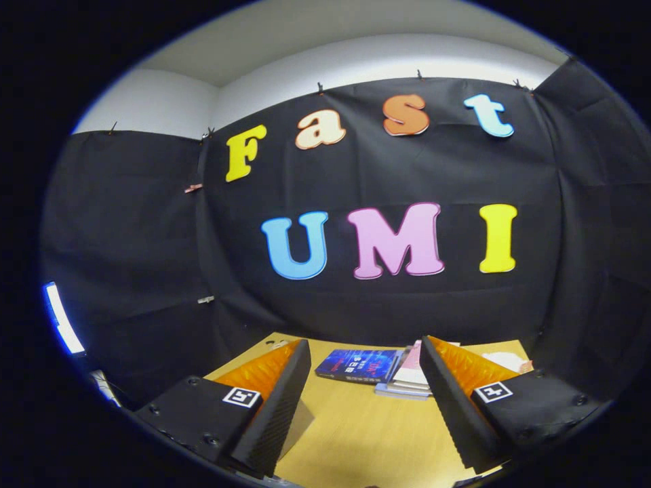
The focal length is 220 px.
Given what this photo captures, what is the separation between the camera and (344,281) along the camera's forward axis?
37.33 inches

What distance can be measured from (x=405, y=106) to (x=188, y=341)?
1.826m

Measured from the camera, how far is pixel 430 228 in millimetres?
803

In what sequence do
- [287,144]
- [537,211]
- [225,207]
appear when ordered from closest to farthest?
1. [537,211]
2. [287,144]
3. [225,207]

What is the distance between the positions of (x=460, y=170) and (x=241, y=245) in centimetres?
116.6

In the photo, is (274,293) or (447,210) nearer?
(447,210)

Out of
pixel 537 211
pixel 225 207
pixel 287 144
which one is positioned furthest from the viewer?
pixel 225 207

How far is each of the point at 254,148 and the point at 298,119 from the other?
1.036ft

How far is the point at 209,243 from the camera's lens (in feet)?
4.157

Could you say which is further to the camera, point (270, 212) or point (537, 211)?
point (270, 212)

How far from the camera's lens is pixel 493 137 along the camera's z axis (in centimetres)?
67.1

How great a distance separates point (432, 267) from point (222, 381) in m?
0.862

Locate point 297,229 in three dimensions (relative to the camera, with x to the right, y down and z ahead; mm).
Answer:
(-132, -77, 1028)

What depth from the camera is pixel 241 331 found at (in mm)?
1234

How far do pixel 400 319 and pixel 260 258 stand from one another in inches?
30.04

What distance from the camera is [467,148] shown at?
0.729 meters

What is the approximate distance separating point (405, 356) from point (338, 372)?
0.230 meters

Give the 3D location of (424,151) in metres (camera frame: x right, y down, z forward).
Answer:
(0.402, -0.462, 0.805)

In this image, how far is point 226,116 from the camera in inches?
51.58

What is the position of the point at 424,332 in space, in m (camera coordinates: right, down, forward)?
(0.412, 0.438, 0.814)

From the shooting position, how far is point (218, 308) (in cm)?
125.8

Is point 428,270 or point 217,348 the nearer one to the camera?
point 428,270

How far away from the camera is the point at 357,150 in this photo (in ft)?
2.993
